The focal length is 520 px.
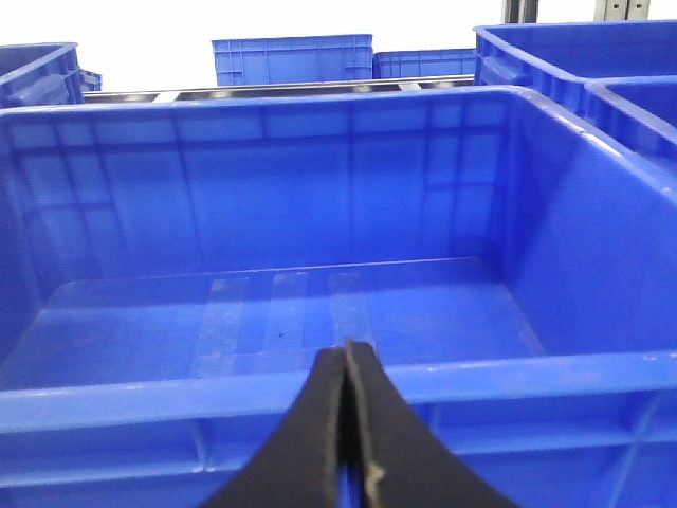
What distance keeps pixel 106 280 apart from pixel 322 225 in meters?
0.198

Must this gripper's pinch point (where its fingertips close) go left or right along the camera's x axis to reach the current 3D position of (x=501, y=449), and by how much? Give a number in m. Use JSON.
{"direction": "right", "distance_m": 0.046}

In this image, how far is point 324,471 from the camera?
0.069 metres

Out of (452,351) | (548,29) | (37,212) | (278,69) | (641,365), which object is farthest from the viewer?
(278,69)

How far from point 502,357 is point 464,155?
0.162 m

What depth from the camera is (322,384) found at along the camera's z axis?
0.309ft

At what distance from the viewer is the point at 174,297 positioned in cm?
43.9

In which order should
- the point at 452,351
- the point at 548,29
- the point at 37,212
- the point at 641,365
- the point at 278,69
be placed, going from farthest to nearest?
the point at 278,69
the point at 548,29
the point at 37,212
the point at 452,351
the point at 641,365

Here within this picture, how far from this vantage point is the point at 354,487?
0.097m

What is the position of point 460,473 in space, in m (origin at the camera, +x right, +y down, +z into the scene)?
(0.015, 0.030, 0.068)

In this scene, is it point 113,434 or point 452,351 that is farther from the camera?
point 452,351

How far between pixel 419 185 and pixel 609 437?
0.296m

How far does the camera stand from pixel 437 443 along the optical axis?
0.076 meters

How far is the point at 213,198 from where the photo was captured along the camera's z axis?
1.409 ft

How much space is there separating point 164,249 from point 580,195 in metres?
0.330

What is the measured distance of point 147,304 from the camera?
43.3 centimetres

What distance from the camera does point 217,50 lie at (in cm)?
108.7

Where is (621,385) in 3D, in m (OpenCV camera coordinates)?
(0.073, 0.037, 0.137)

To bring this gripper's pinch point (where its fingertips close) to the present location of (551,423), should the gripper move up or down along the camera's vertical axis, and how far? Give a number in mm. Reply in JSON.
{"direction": "down", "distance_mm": 22}

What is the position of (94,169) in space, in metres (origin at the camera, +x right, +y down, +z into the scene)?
(-0.197, -0.058, 0.414)

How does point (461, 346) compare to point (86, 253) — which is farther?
point (86, 253)

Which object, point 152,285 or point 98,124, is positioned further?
point 152,285

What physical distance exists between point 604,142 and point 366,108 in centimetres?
16.9

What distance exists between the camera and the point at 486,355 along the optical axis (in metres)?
0.365

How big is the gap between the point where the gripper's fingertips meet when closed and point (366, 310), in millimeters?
298

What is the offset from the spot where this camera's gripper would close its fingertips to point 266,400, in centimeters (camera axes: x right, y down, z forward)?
(-2.1, 1.0, 2.0)

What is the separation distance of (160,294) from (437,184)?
0.253 m
